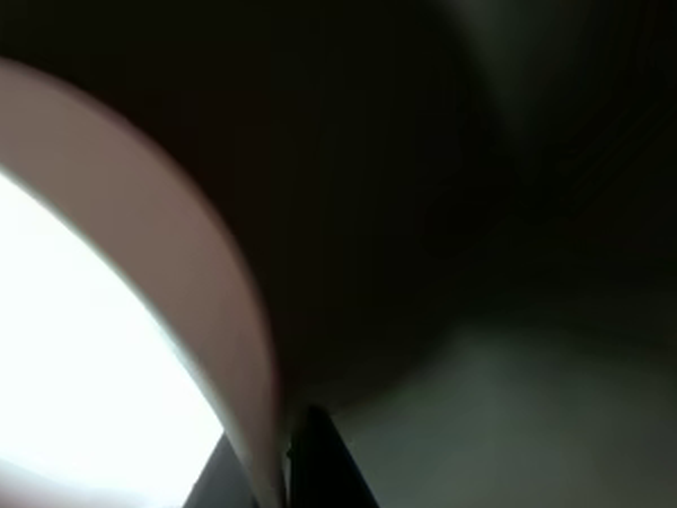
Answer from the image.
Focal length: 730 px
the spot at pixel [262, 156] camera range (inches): 4
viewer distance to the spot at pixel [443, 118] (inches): 4
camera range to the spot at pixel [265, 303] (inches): 5
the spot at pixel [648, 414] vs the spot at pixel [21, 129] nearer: spot at pixel [21, 129]
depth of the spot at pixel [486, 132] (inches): 4
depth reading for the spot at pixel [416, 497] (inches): 5
